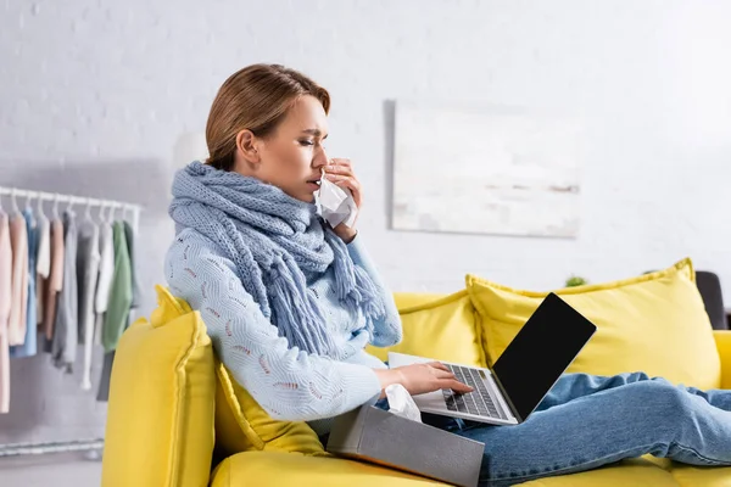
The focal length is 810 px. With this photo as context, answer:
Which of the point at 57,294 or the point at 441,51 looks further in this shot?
the point at 441,51

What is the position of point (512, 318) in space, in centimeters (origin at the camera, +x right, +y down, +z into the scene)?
(40, 20, 219)

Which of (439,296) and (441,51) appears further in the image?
(441,51)

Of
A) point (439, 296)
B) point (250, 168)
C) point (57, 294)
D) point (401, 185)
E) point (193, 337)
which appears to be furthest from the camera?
point (401, 185)

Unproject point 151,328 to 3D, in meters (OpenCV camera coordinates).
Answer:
(-0.41, 0.16, 1.57)

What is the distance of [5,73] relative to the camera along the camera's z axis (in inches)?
134

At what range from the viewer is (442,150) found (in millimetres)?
3955

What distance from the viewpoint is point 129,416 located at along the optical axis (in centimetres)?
144

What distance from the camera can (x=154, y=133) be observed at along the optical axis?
3594 mm

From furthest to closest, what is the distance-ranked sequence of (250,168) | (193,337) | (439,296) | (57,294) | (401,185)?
(401,185), (57,294), (439,296), (250,168), (193,337)

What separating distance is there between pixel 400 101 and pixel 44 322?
189cm

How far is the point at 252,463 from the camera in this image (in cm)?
133

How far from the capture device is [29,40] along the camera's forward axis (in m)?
3.44

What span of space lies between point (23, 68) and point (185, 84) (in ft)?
2.21

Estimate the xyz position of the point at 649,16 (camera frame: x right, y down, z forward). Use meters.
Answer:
(1.51, -1.20, 4.28)

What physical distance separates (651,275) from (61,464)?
2.45 meters

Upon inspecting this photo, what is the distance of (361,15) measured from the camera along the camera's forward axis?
3896 millimetres

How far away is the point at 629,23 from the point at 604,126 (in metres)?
0.56

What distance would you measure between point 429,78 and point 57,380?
220cm

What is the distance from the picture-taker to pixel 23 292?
9.68 ft

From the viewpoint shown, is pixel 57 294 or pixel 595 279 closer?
pixel 57 294

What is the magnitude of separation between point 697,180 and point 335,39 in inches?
81.9

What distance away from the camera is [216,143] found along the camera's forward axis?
1.73m
